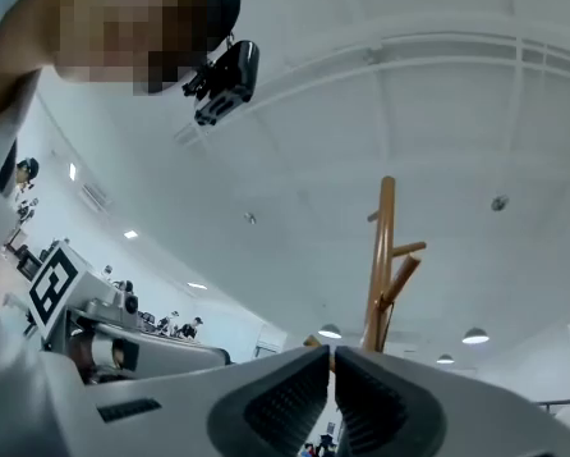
Relative to the camera, pixel <403, 343> sits at a depth of 4.5 m.
The camera sees pixel <284, 289> at a depth of 4.6 m.
Seen from the camera, pixel <304, 295> lies at a depth of 5.0 m.
